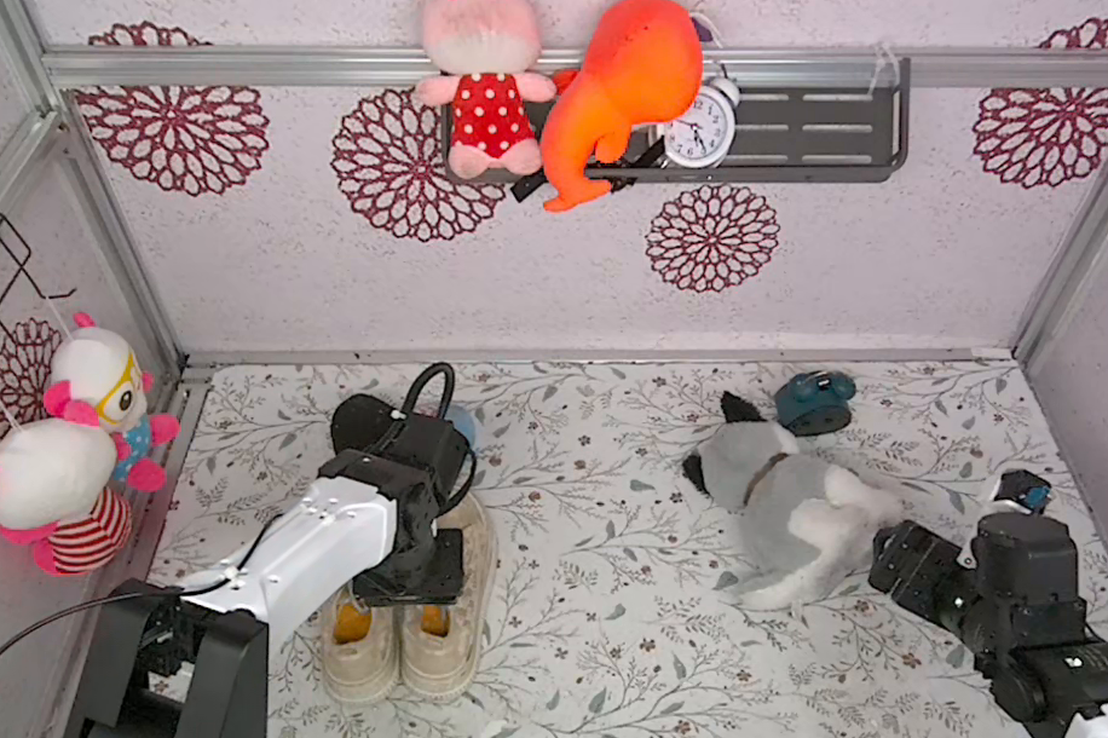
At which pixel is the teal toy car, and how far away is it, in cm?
(809, 402), 110.4 cm
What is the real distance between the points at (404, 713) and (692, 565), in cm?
35.7
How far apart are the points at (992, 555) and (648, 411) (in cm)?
58.4
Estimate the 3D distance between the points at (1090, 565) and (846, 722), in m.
0.368
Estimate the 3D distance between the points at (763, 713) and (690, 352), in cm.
53.8
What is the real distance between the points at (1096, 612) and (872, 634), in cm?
25.5
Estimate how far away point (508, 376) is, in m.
1.222
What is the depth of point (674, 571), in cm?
102.8
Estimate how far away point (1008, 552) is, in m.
0.635
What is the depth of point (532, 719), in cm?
91.5
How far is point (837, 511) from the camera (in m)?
0.939
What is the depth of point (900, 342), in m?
1.277
